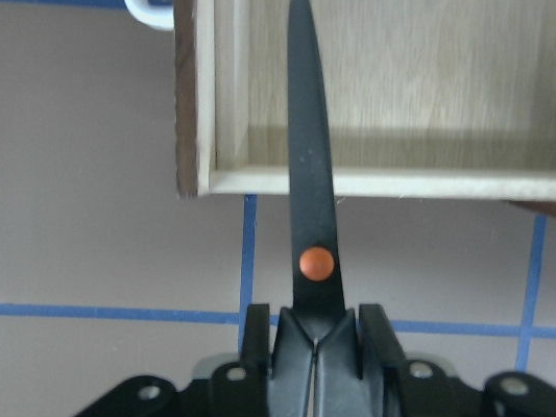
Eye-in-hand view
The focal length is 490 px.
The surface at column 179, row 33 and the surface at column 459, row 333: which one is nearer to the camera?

surface at column 179, row 33

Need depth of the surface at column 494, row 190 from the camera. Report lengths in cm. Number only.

24.4

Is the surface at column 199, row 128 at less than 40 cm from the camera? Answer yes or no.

Yes.

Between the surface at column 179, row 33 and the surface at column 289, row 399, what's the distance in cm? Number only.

14.9

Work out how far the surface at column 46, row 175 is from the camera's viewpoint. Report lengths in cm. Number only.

38.5

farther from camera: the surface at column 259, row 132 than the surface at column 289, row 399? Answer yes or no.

Yes.

